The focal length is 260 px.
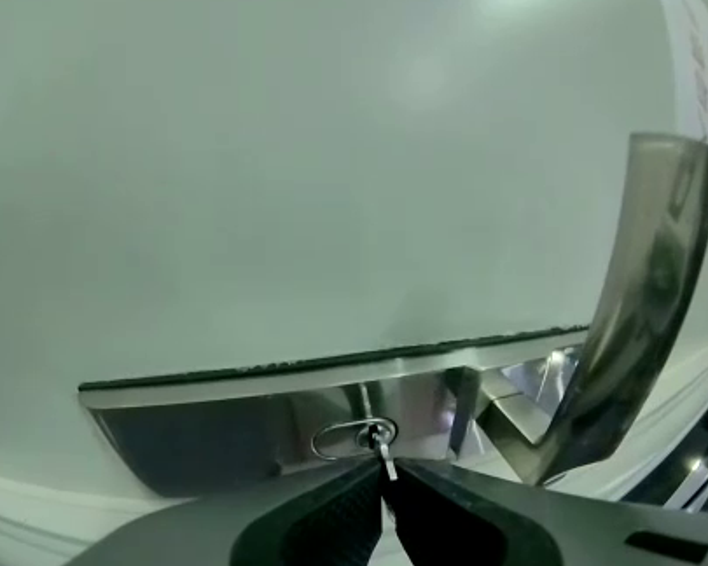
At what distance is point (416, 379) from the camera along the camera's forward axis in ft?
0.368

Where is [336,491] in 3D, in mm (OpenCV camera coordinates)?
(-7, 63, 65)

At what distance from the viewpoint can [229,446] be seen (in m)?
0.106

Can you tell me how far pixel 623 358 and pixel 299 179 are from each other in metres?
0.124

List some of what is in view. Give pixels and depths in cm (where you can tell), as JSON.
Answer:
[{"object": "small silver key", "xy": [381, 451]}, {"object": "lever handle", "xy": [654, 301]}, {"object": "steel lock plate", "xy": [221, 435], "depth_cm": 9.6}]

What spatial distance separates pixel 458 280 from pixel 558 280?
6.3cm

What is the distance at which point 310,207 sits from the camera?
0.093 m

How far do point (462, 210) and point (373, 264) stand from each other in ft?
0.140

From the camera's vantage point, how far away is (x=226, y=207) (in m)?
0.089

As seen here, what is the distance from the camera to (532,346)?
11.6 centimetres

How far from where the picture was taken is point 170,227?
8.6cm

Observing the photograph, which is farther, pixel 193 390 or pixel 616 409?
pixel 193 390

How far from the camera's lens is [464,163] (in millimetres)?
98

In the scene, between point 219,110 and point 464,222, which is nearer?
point 219,110

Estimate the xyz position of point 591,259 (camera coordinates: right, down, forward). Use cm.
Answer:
(13.3, -1.9, 11.8)

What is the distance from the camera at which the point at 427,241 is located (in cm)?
10.3

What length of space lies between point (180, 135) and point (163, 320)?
0.067 metres
